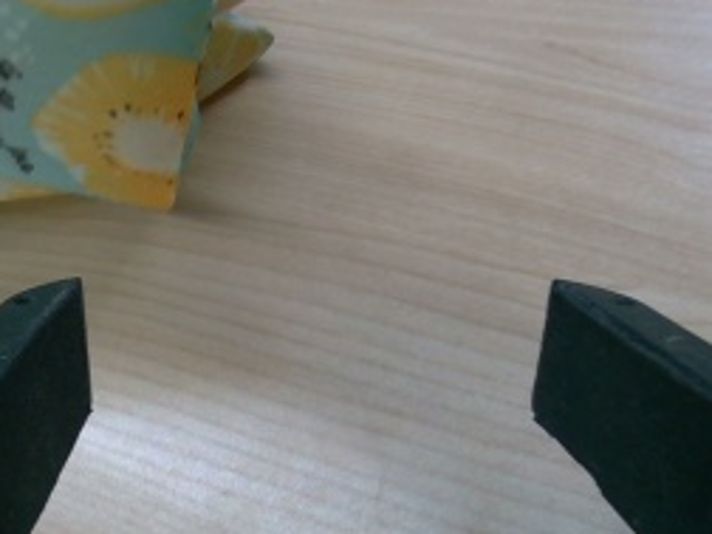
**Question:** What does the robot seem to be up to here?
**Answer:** The open gripper seems to be getting ready to pick something up from the surface.

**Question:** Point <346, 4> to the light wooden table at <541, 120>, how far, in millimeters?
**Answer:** 93 mm

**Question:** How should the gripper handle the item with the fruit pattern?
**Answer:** Grip it gently by an edge.

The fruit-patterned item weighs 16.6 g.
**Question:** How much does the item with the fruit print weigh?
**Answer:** It weighs 16.6 g.

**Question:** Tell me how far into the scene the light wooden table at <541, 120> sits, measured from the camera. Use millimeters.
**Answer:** 203 mm

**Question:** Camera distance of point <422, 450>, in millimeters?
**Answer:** 142 mm

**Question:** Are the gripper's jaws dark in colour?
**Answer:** Yes, both jaws are dark.

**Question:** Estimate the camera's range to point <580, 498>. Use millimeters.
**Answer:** 136 mm

